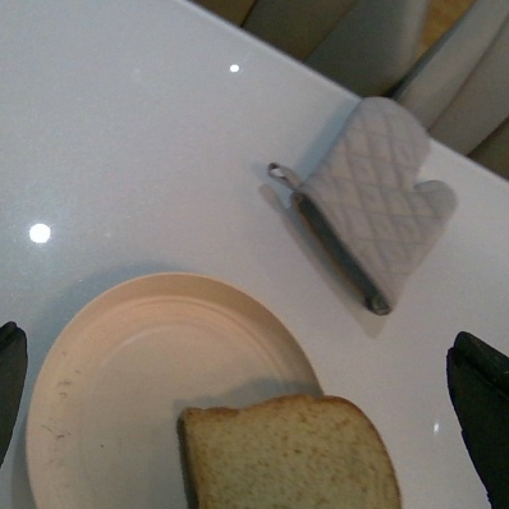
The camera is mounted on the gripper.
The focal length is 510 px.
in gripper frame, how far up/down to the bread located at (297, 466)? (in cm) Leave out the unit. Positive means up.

-23

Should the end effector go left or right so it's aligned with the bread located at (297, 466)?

right

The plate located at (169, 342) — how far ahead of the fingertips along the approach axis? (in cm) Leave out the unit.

22

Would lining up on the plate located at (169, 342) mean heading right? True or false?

False

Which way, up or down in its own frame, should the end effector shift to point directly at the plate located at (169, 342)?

down

